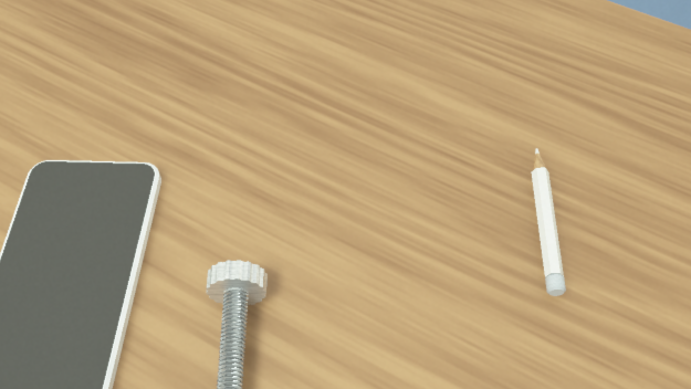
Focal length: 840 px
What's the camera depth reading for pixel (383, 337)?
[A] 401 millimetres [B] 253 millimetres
[A]
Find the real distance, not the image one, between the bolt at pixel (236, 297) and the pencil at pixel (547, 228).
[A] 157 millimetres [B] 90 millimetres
[A]
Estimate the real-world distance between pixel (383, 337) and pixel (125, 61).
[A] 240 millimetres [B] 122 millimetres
[A]
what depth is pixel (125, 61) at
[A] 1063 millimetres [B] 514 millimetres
[B]
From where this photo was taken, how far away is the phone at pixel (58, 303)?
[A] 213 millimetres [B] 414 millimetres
[B]
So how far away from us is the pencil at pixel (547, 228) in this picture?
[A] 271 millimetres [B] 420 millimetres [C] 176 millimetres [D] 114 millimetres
[B]
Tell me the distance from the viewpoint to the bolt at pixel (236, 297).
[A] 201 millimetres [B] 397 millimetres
[B]
